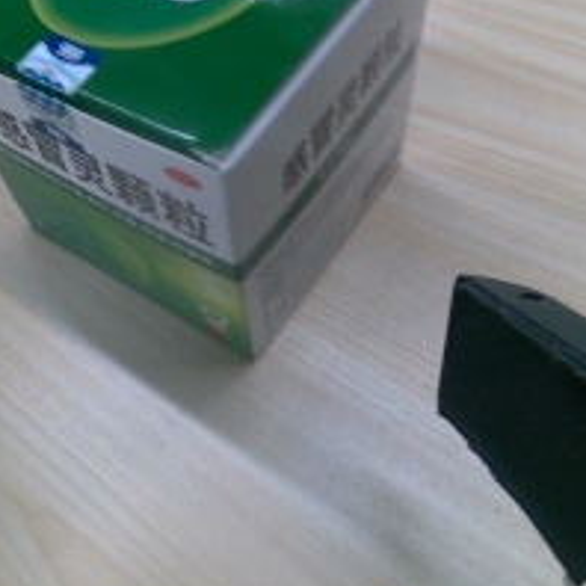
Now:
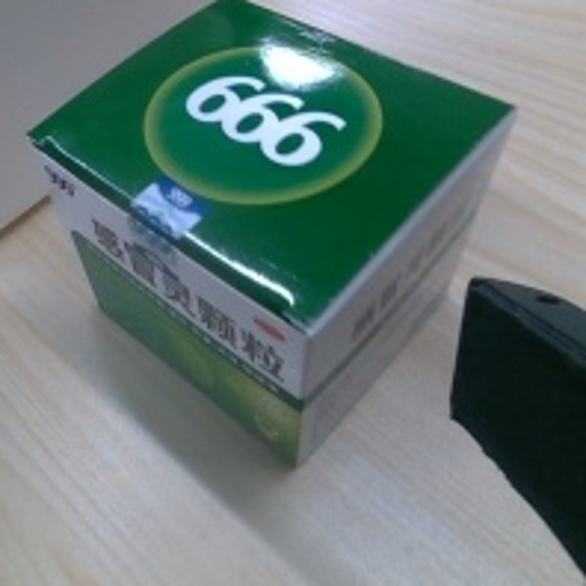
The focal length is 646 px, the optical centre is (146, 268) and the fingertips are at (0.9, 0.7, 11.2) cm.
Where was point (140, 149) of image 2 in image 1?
[26, 12]
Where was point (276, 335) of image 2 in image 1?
[191, 184]
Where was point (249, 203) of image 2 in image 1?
[148, 45]
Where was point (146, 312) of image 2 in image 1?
[70, 211]
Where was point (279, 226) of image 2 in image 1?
[182, 62]
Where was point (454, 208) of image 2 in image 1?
[386, 30]
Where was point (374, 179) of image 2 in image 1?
out of view
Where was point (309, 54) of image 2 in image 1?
out of view
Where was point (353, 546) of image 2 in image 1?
[322, 432]
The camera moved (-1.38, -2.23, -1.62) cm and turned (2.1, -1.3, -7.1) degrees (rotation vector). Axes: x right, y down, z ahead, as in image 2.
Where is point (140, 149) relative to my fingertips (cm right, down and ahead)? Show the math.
In image 1: (26, 12)
Lens distortion: small
Corrected for the turn = (26, 12) rotated by (-2.1, 1.3, 7.1) degrees = (73, 28)
Shift in y = 28 - 149 = -121 px
Pixels from centre = 28 - 268 = -240 px
Depth = (focal length × move down - pixels from centre × move ahead) / shift = (646 × (-2.23) - (-240) × (-1.62)) / (-121) = (-1440.58 - 388.8) / (-121) = -1829.38 / (-121) = 15.1 cm
Right of the camera = (x - centre x) × depth / focal length = (140 - 146) × 15.1 / 646 = -0.1 cm
Down from the camera = (y - centre y) × depth / focal length = (149 - 268) × 15.1 / 646 = -2.8 cm
From the fingertips = (right, down, depth) - fingertips = (-0.1, -2.8, 15.1) - (0.9, 0.7, 11.2) = (-1.0, -3.5, 3.9) cm
Would closing now pinch that exact spot? no
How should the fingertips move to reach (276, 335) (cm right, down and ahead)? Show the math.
In image 1: (191, 184)
Lens distortion: small
Corrected for the turn = (191, 184) rotated by (-2.1, 1.3, 7.1) degrees = (214, 215)
Shift in y = 215 - 335 = -120 px
Pixels from centre = 215 - 268 = -53 px
Depth = (focal length × move down - pixels from centre × move ahead) / shift = (646 × (-2.23) - (-53) × (-1.62)) / (-120) = (-1440.58 - 85.86) / (-120) = -1526.44 / (-120) = 12.7 cm
Right of the camera = (x - centre x) × depth / focal length = (276 - 146) × 12.7 / 646 = 2.6 cm
Down from the camera = (y - centre y) × depth / focal length = (335 - 268) × 12.7 / 646 = 1.3 cm
From the fingertips = (right, down, depth) - fingertips = (2.6, 1.3, 12.7) - (0.9, 0.7, 11.2) = (1.7, 0.6, 1.5) cm
Would closing now pinch that exact spot? maybe
